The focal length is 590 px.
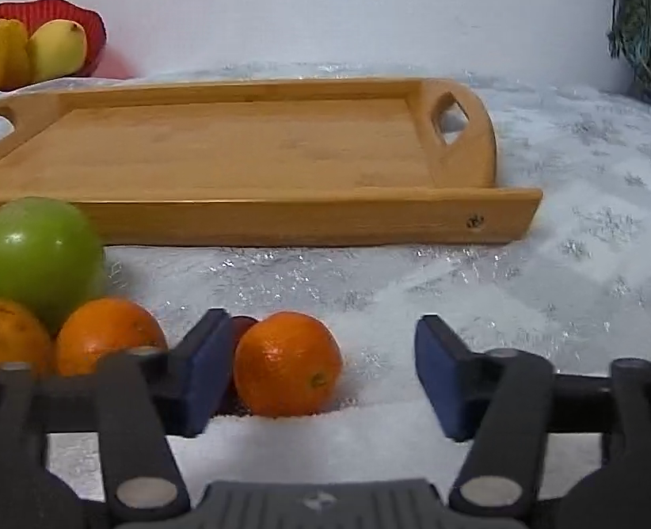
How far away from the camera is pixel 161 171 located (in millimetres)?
347

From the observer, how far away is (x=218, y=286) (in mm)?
252

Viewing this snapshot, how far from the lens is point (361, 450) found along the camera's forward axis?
16.4cm

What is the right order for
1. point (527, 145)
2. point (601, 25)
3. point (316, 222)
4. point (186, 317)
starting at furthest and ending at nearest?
point (601, 25)
point (527, 145)
point (316, 222)
point (186, 317)

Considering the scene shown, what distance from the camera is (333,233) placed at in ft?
0.88

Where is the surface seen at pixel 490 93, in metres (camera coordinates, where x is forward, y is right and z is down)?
(0.567, 0.170, -0.171)

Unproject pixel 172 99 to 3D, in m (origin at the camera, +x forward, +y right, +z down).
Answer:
(0.486, -0.134, -0.141)

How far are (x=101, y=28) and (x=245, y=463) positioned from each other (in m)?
0.69

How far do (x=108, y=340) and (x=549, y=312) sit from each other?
0.17 metres

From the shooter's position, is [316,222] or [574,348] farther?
[316,222]

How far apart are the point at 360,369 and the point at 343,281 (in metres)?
0.05

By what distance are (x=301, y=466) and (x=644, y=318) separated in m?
0.16

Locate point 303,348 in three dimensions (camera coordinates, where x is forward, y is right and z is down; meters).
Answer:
(0.182, -0.007, 0.026)

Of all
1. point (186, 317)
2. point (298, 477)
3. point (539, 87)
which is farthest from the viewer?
point (539, 87)

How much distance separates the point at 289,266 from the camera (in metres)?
0.26

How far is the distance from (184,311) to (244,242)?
50mm

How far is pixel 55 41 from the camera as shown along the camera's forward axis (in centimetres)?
59.6

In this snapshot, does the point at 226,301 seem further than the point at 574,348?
Yes

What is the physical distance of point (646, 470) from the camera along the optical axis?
0.06m

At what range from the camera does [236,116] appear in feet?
1.46

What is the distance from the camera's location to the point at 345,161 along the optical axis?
1.157 feet

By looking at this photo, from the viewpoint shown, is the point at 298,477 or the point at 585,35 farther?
the point at 585,35

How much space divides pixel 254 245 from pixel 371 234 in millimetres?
55
